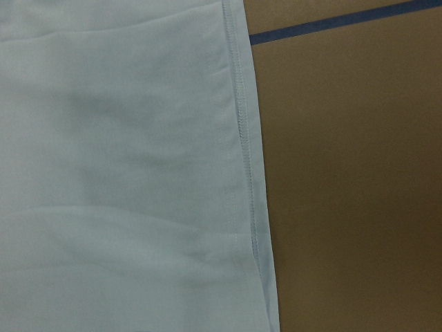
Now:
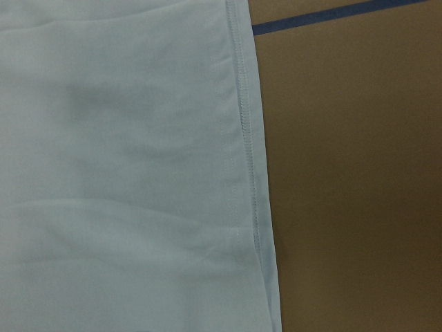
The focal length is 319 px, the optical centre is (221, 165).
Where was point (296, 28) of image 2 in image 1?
[292, 37]
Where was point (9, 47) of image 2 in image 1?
[11, 57]
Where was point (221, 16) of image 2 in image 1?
[219, 26]
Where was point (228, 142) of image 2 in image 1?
[227, 149]
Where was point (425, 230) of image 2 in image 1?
[421, 236]
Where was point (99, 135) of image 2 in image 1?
[100, 144]
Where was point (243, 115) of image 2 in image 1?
[241, 123]
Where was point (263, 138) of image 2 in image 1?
[261, 146]
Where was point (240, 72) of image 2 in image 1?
[238, 81]
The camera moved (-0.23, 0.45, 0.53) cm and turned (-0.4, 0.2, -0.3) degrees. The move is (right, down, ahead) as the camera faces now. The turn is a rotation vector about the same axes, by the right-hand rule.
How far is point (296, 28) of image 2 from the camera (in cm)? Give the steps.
Match in image 1: (292, 37)
Lens distortion: small
Without the rotation = (292, 37) rotated by (0.4, -0.2, 0.3) degrees = (292, 35)
Shift in y = 35 - 28 = 7 px, too small to triangulate
Estimated depth ≈ 28.4 cm
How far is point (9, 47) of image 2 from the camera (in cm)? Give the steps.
Match in image 1: (11, 57)
Lens distortion: small
Without the rotation = (11, 57) rotated by (0.4, -0.2, 0.3) degrees = (9, 53)
Shift in y = 53 - 47 = 6 px, too small to triangulate
Estimated depth ≈ 31.6 cm
